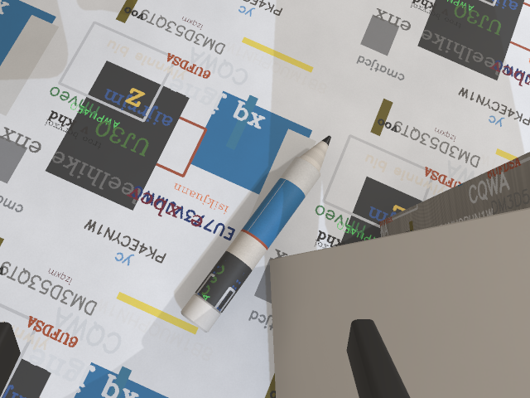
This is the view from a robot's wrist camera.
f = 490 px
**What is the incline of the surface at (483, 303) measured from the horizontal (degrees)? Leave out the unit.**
70

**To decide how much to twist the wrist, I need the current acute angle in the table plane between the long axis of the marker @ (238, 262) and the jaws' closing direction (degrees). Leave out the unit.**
53

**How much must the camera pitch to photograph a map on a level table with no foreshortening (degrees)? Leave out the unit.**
15

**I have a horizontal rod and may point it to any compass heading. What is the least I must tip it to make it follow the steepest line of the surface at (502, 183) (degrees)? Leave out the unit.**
90

